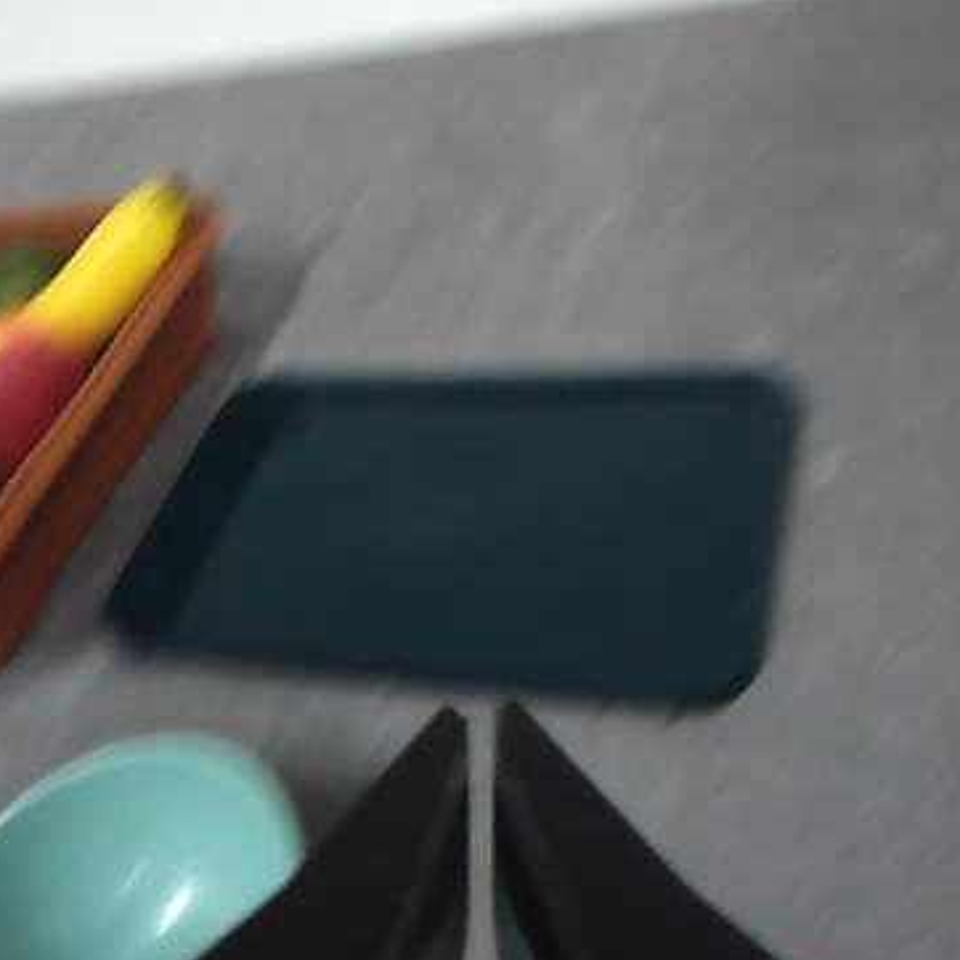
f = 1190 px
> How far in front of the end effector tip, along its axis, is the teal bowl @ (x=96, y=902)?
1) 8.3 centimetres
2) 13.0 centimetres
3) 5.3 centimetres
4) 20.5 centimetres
4
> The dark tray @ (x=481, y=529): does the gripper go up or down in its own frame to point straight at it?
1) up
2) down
2
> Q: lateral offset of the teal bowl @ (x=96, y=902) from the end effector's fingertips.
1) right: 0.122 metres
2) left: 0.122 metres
2
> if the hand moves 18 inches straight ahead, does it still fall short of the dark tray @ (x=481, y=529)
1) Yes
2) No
2
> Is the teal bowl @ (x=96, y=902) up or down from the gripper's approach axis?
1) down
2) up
1
